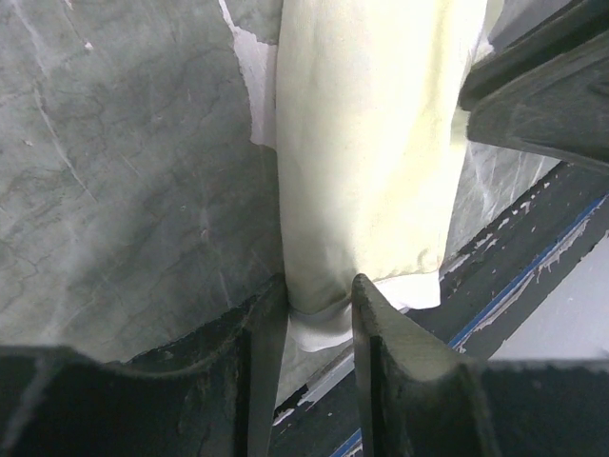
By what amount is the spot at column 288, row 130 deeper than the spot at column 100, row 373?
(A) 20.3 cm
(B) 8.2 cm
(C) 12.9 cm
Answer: B
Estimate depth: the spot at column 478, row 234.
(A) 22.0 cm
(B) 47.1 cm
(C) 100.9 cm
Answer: A
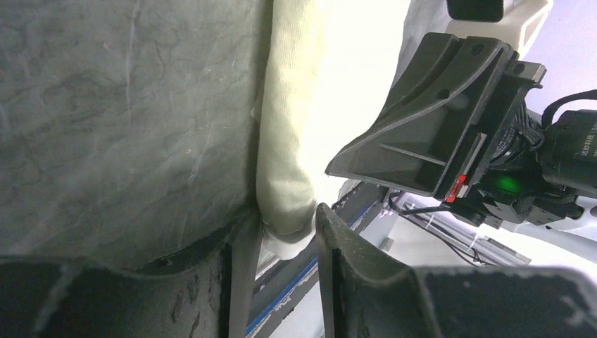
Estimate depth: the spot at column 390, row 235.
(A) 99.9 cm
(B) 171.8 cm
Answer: A
